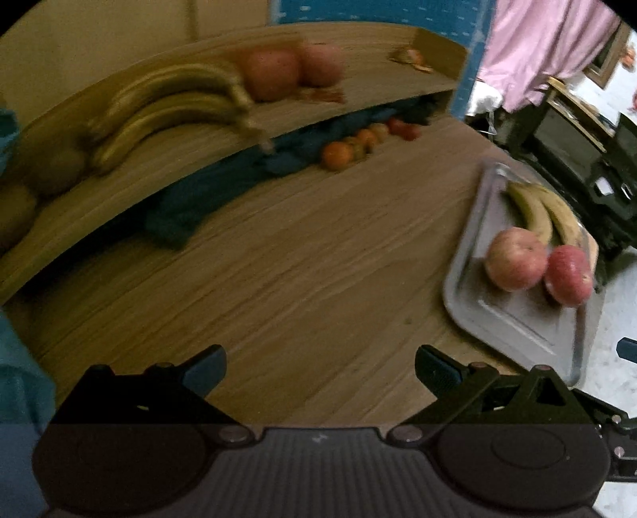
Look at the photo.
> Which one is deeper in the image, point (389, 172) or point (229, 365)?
point (389, 172)
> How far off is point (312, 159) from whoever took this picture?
12.2 in
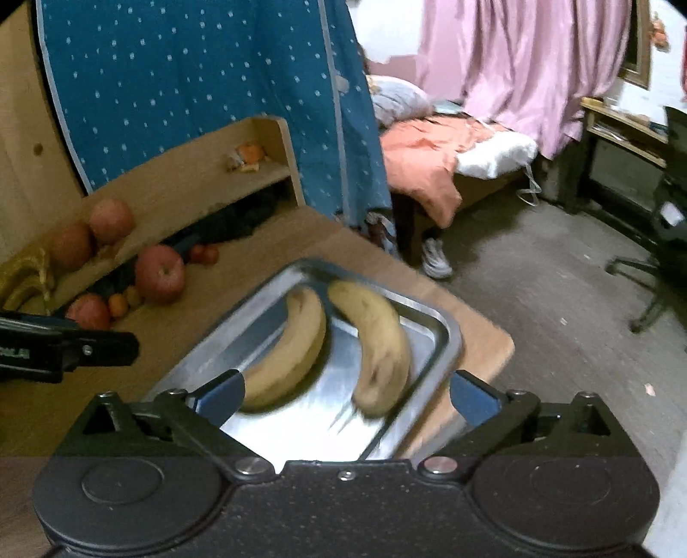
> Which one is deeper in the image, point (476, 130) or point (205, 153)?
point (476, 130)
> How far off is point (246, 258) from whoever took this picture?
15.6 in
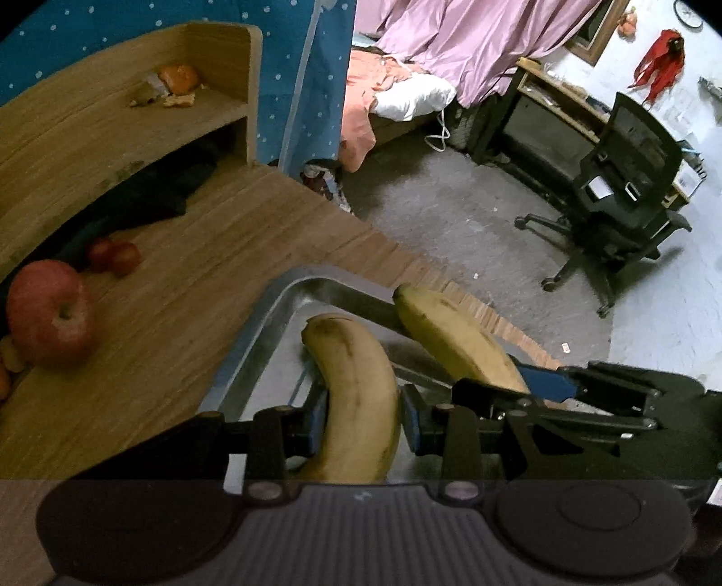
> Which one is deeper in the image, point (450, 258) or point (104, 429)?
point (450, 258)
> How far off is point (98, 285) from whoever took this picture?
7.7 in
